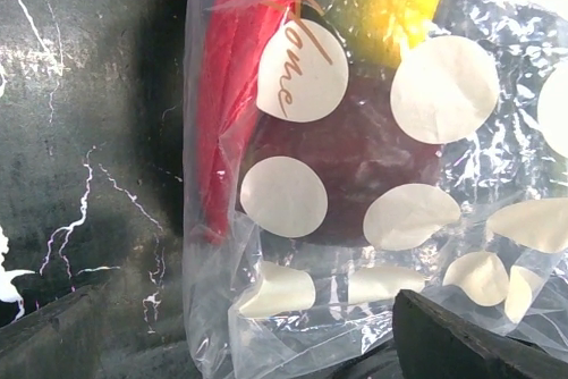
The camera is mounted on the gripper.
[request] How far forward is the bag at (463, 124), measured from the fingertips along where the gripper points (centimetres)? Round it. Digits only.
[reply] 3
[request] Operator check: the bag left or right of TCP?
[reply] right
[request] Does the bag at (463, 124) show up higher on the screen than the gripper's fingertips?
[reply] yes
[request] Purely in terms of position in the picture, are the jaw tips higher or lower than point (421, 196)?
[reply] lower
